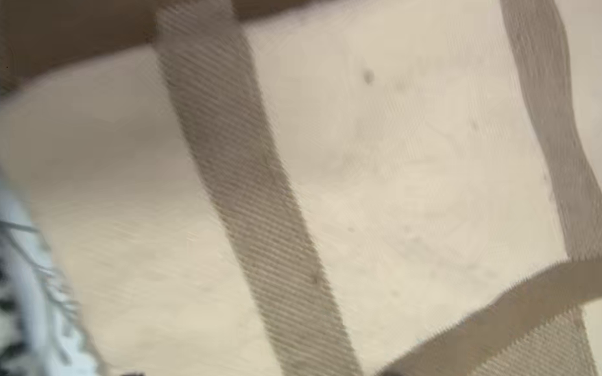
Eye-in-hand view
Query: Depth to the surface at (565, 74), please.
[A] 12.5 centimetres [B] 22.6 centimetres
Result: B
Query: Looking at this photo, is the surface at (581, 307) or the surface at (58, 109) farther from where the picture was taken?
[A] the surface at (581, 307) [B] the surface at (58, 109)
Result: A
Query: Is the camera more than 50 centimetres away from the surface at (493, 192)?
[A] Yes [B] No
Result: B
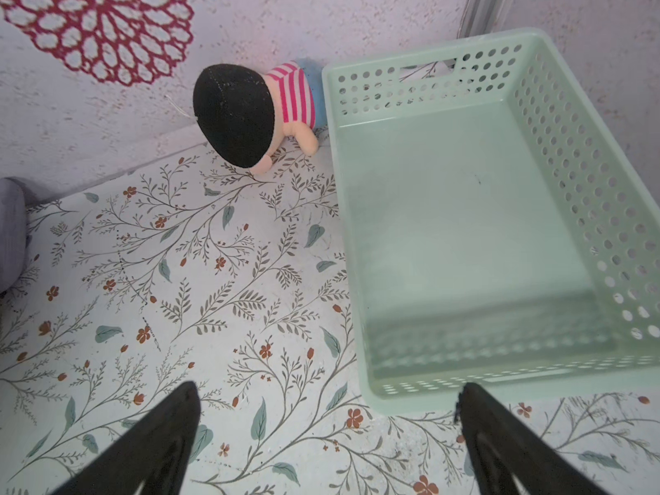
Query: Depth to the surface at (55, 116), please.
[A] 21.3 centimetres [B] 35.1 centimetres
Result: B
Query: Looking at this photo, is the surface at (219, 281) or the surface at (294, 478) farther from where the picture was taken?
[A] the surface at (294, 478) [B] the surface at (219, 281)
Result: B
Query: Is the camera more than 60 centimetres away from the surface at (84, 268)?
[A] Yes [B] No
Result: B
